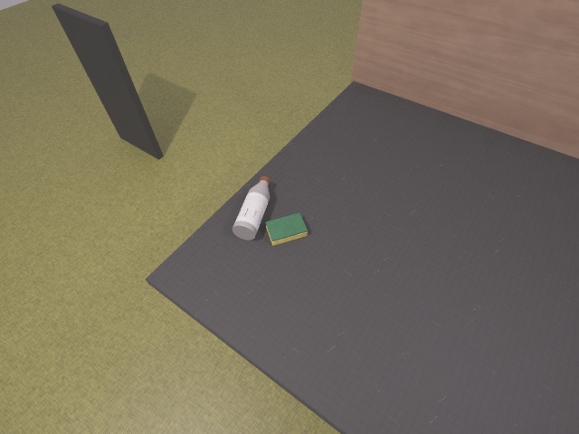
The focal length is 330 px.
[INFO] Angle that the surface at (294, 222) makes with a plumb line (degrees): 90
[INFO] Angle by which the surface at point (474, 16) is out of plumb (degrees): 0
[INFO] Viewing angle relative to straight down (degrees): 37
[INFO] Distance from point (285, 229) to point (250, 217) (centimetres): 9.3
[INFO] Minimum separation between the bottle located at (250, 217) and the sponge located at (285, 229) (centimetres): 1.3
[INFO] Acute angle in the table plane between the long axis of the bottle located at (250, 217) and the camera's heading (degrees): 15
